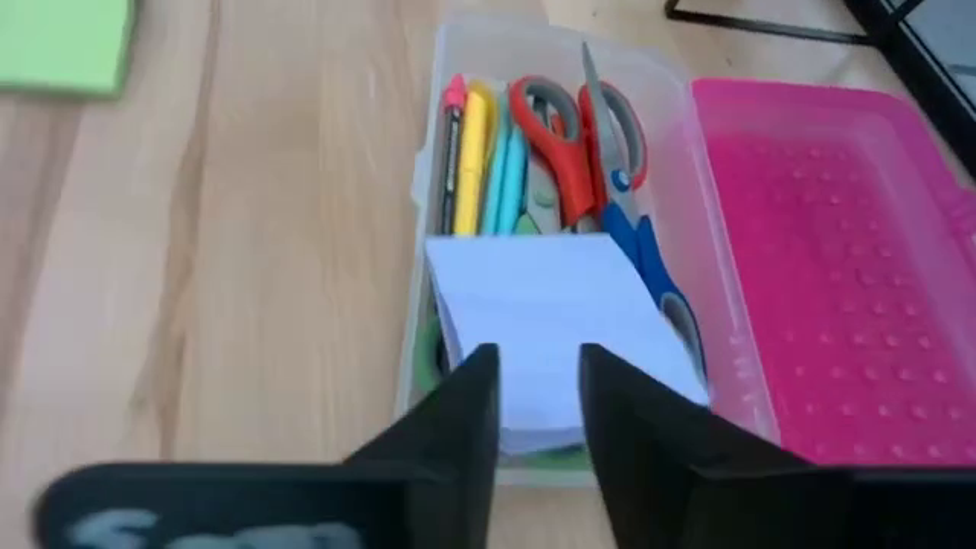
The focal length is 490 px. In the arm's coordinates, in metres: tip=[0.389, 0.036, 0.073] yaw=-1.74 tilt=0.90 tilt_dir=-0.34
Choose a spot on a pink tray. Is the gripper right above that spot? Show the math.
Pink tray: pixel (848, 211)
Spot straight below the gripper: (467, 437)
Gap right in the picture ≈ 0.216 m
Gap up in the picture ≈ 0.133 m
Picture right, in the arm's axes = (cos(yaw), sin(yaw)) = (cos(-1.74), sin(-1.74)) = (-0.168, -0.986)
Picture up, in the arm's axes = (-sin(yaw), cos(yaw)) = (0.986, -0.168)
Move = gap right * picture right + gap up * picture up = 0.216 * (-0.168, -0.986) + 0.133 * (0.986, -0.168) = (0.095, -0.235) m
Goal = tip + move = (0.389, 0.036) + (0.095, -0.235) = (0.484, -0.199) m
Length of the move = sqrt(0.095^2 + (-0.235)^2) = 0.253 m
Lined up (within 0.02 m)? 0.253 >= 0.02, so no
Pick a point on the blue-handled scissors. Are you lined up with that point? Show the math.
Blue-handled scissors: pixel (629, 226)
Spot straight below the gripper: (467, 437)
Gap right in the picture ≈ 0.063 m
Gap up in the picture ≈ 0.086 m
Picture right, in the arm's axes = (cos(yaw), sin(yaw)) = (cos(-1.74), sin(-1.74)) = (-0.168, -0.986)
Picture up, in the arm's axes = (-sin(yaw), cos(yaw)) = (0.986, -0.168)
Move = gap right * picture right + gap up * picture up = 0.063 * (-0.168, -0.986) + 0.086 * (0.986, -0.168) = (0.074, -0.077) m
Goal = tip + move = (0.389, 0.036) + (0.074, -0.077) = (0.463, -0.041) m
Length of the move = sqrt(0.074^2 + (-0.077)^2) = 0.107 m
Lined up (within 0.02 m)? 0.107 >= 0.02, so no
